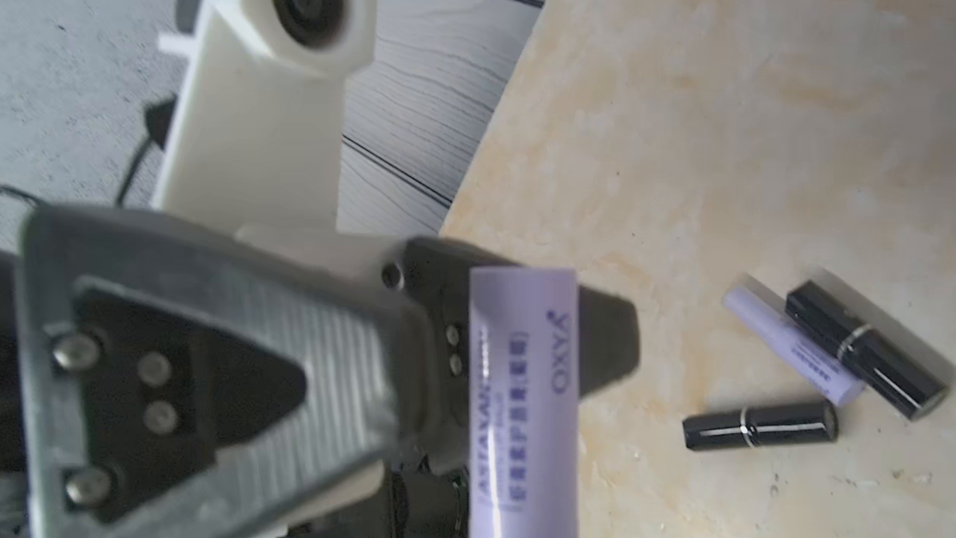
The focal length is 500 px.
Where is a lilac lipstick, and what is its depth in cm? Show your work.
Location: (521, 450)
Edges: (469, 496), (577, 496)
Size in pixels = 577 - 469 = 108 px
Real size ≈ 1.6 cm
Distance = focal length · real size / size in pixels = 500 · 1.6 / 108 = 7.4 cm
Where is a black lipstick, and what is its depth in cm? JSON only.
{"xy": [866, 348], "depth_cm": 23.1}
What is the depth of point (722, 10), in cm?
34.4
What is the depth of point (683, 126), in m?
0.351
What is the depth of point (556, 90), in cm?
46.7
